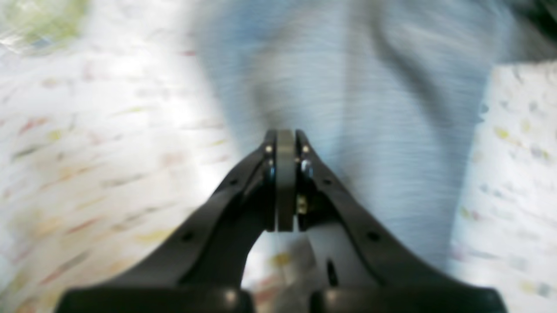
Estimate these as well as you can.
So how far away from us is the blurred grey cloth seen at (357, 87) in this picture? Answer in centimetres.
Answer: approx. 19.6 cm
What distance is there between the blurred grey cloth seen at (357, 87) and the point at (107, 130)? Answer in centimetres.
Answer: approx. 21.2 cm
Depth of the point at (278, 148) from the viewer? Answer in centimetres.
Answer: approx. 10.7 cm
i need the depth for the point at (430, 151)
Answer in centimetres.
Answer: approx. 18.4 cm
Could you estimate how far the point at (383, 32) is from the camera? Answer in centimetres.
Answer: approx. 20.4 cm
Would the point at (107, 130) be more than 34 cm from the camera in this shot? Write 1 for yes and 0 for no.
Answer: 0
